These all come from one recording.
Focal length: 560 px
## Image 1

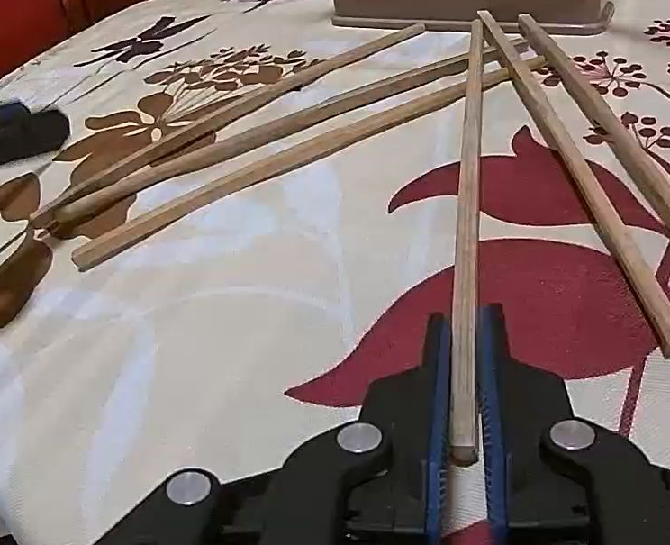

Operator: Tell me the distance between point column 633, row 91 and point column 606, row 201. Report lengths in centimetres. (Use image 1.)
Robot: 9.3 cm
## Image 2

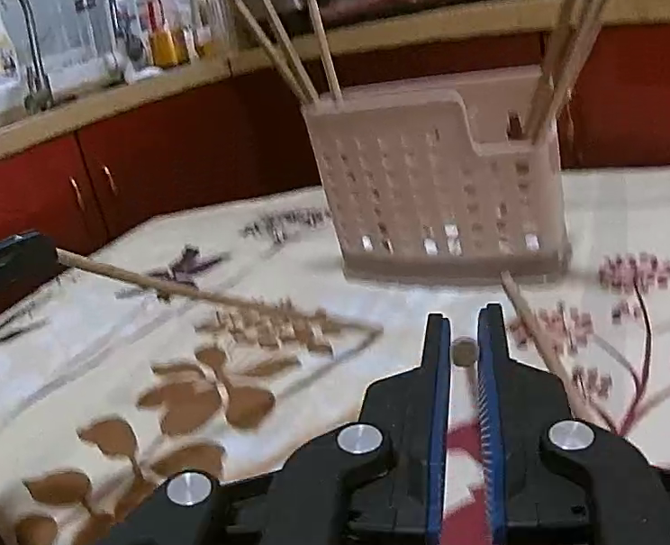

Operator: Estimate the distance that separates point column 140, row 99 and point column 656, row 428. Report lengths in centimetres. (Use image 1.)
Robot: 31.9 cm
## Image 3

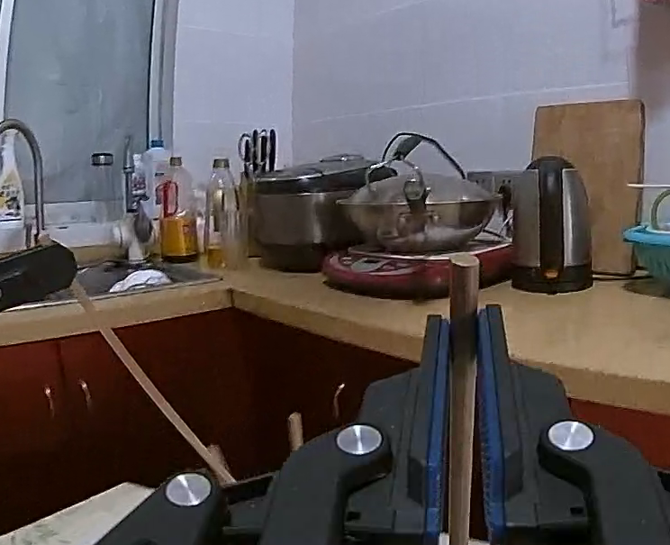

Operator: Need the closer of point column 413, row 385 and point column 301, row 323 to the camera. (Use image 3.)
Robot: point column 413, row 385
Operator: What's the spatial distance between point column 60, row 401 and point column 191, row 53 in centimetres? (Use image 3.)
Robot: 111.1 cm
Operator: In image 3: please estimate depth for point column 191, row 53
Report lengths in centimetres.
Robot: 155.9 cm
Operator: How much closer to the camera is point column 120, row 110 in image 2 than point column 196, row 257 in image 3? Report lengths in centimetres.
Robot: 46.7 cm
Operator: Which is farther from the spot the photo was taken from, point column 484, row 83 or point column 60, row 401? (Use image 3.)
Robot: point column 484, row 83
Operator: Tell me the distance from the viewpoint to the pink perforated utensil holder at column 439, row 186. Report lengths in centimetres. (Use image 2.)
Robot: 36.7 cm
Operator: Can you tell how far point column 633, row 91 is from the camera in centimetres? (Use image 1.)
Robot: 20.0 cm
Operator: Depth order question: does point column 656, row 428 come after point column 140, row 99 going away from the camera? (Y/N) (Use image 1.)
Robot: N
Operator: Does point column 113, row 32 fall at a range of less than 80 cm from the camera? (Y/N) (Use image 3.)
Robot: N
